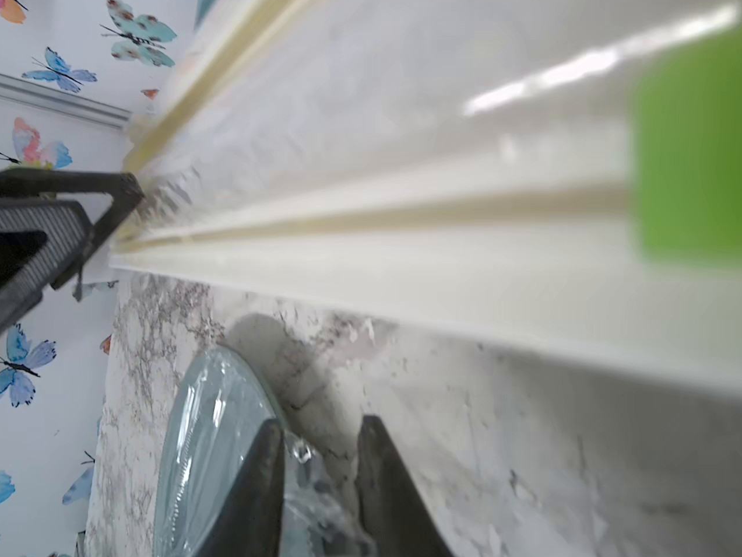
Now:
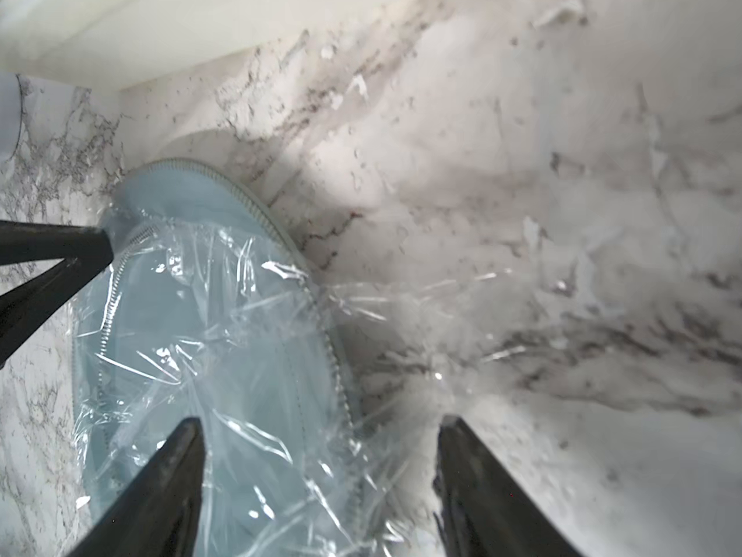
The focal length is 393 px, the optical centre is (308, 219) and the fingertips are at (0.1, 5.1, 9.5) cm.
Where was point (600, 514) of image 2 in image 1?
out of view
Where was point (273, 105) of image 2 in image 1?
[310, 317]
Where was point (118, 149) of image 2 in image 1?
[210, 301]
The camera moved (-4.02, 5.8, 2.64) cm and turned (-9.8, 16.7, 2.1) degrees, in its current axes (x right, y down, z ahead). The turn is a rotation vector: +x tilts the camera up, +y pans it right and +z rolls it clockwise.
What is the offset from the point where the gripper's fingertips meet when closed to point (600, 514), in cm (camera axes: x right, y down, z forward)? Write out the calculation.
Match in image 1: out of view, so can't triangulate
Depth: about 9.4 cm
Right of the camera: about 7.0 cm
Down from the camera: about 6.6 cm
From the fingertips = (right, down, depth) - fingertips = (7.0, 6.6, 9.4) - (0.1, 5.1, 9.5) = (6.9, 1.5, -0.1) cm
Between the fingers? no
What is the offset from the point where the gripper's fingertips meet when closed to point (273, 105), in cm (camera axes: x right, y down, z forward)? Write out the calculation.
Match in image 1: (310, 317)
Lens distortion: small, but non-square pixels can throw off triangulation
Depth: about 16.7 cm
Right of the camera: about -1.5 cm
Down from the camera: about -4.5 cm
From the fingertips = (right, down, depth) - fingertips = (-1.5, -4.5, 16.7) - (0.1, 5.1, 9.5) = (-1.6, -9.6, 7.2) cm
Between the fingers? no
